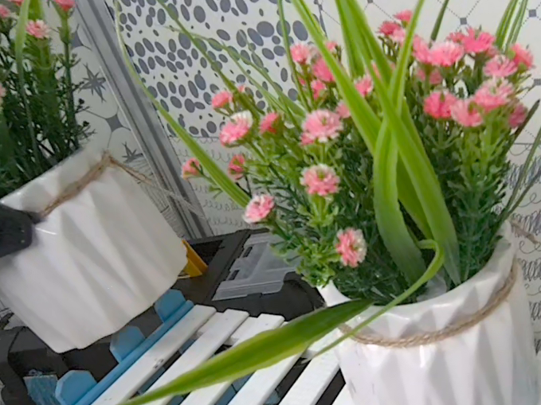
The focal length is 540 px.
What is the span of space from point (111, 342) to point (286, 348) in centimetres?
24.7

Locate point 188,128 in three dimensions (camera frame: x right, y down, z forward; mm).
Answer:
(-109, -98, 896)

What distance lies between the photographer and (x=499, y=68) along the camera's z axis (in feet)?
0.521

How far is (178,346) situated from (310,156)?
0.809 ft

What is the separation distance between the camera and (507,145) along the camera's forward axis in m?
0.153

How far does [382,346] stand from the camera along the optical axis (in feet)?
0.632

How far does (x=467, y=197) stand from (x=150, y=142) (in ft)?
2.711

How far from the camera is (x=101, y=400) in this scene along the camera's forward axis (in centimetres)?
35.2

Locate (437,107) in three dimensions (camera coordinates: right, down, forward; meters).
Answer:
(0.048, -0.026, 0.154)

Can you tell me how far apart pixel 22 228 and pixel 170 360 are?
0.390 feet

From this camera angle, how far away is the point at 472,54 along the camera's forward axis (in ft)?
0.536

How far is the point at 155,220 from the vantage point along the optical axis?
0.350 metres

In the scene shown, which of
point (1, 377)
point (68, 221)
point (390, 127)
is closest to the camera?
point (390, 127)

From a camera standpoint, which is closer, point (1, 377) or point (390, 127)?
point (390, 127)

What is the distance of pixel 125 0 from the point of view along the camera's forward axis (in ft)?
2.798

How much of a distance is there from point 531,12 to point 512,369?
360mm

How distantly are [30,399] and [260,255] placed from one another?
311 millimetres

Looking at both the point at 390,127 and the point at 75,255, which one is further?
the point at 75,255

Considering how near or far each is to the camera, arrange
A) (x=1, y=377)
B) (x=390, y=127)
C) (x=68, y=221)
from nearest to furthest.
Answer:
(x=390, y=127)
(x=68, y=221)
(x=1, y=377)

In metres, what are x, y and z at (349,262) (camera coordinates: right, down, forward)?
(0.024, 0.017, 0.158)

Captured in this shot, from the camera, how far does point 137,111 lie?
93.3cm

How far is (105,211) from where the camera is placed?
0.322m
